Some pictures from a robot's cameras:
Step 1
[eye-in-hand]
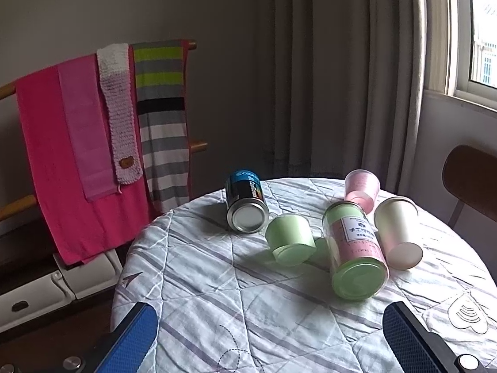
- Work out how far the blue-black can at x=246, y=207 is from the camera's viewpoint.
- 15.6 inches
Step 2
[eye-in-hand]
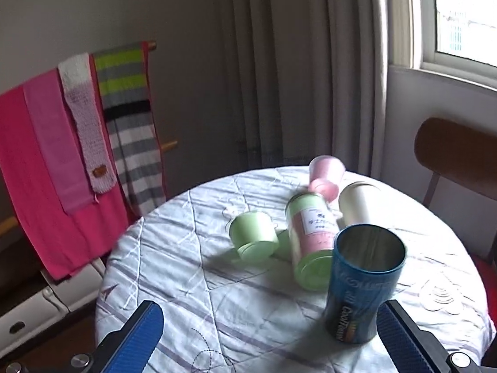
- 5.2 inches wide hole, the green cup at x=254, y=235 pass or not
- Yes
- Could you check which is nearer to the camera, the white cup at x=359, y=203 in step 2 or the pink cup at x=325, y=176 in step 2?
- The white cup
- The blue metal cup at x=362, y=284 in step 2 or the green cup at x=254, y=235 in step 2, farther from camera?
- The green cup
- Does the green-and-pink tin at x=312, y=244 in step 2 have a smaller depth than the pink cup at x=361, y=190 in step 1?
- Yes
